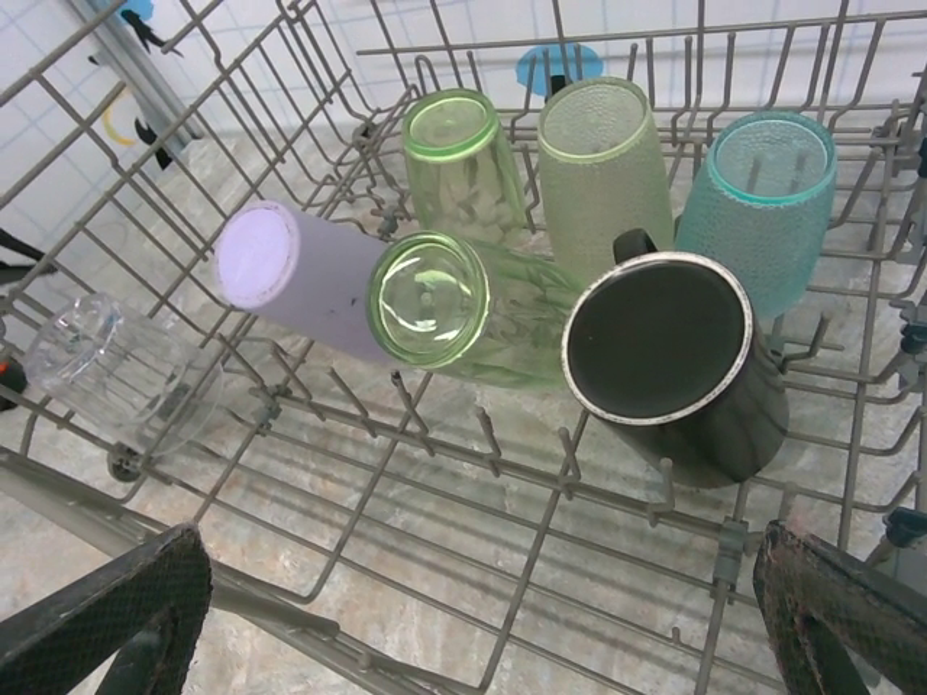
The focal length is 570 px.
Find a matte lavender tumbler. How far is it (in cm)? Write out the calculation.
Location: (294, 268)
Endpoints: (294, 330), (338, 226)
Size in the image = sqrt((338 - 294)**2 + (330 - 226)**2) = 113 px
True size ~ 6.4 cm
Distance from the camera = focal length * true size / size in the image = 570 * 6.4 / 113 = 32.3 cm
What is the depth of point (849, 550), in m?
0.280
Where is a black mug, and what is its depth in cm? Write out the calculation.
Location: (668, 361)
Endpoints: (631, 445), (738, 281)
Size in the image = sqrt((738 - 631)**2 + (445 - 281)**2) = 196 px
True size ~ 7.9 cm
Distance from the camera = focal length * true size / size in the image = 570 * 7.9 / 196 = 23.0 cm
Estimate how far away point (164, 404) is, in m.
0.372
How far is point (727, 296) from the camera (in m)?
0.225
